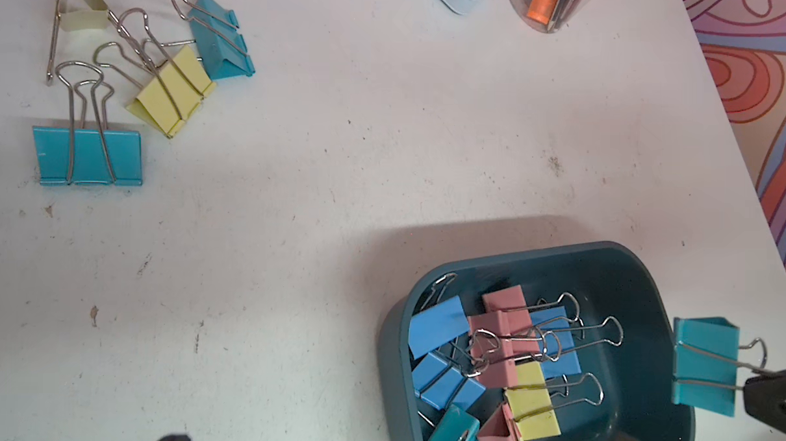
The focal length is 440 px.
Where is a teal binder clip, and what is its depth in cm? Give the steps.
Location: (216, 26)
Edges: (194, 40), (236, 20)
Size in the image = sqrt((236 - 194)^2 + (40 - 20)^2) = 47 px
Physical size: about 3.4 cm
Depth = focal length * physical size / size in the image = 440 * 3.4 / 47 = 31.8 cm
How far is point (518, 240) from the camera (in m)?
0.396
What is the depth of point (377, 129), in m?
0.366
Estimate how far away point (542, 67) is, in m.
0.486
